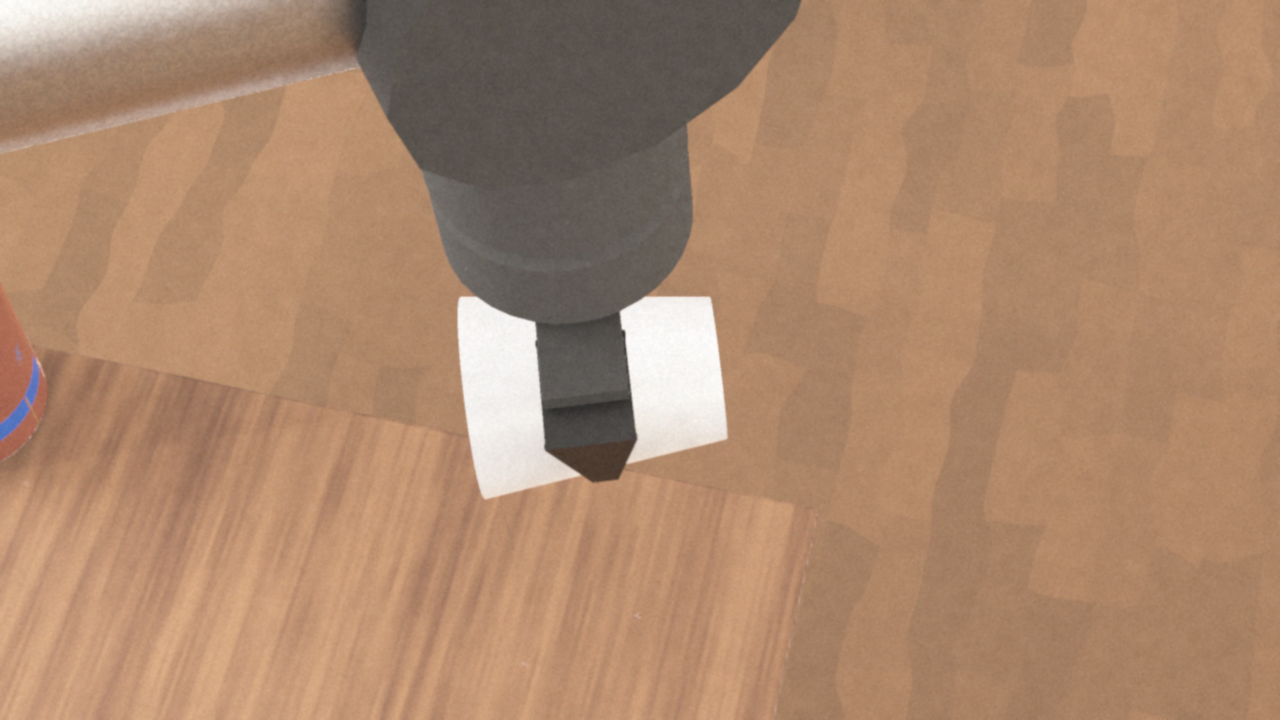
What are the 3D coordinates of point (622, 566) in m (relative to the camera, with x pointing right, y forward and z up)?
(-0.008, 0.997, -0.091)

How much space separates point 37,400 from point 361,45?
1.913 ft

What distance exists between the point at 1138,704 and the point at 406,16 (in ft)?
4.264

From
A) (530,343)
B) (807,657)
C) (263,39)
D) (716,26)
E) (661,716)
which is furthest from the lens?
(807,657)

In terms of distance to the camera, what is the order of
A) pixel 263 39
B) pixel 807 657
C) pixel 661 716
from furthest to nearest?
1. pixel 807 657
2. pixel 661 716
3. pixel 263 39

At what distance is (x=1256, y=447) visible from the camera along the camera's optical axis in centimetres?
175.3

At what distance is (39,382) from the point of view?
1022 mm

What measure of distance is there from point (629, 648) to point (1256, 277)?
3.298 feet

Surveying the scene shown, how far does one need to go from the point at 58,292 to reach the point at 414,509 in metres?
0.903

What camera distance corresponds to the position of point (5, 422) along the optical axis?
1.000m

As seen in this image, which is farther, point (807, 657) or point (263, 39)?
point (807, 657)

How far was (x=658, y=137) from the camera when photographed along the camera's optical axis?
536mm

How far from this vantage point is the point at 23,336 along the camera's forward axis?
3.280 ft

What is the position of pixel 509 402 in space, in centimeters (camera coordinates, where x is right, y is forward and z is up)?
(-4.0, 69.3, -1.3)

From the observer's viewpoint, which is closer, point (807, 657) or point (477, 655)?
point (477, 655)

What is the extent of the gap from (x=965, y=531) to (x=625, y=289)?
3.742 feet

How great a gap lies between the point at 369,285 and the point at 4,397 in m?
0.847

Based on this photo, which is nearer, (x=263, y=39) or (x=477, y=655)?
(x=263, y=39)

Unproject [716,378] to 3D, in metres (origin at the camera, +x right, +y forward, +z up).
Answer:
(0.024, 0.700, -0.006)

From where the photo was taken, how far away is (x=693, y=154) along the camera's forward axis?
1.889 metres

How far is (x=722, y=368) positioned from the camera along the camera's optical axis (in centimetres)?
179.0

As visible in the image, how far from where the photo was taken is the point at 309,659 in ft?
3.204

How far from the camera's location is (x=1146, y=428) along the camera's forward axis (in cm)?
176.2
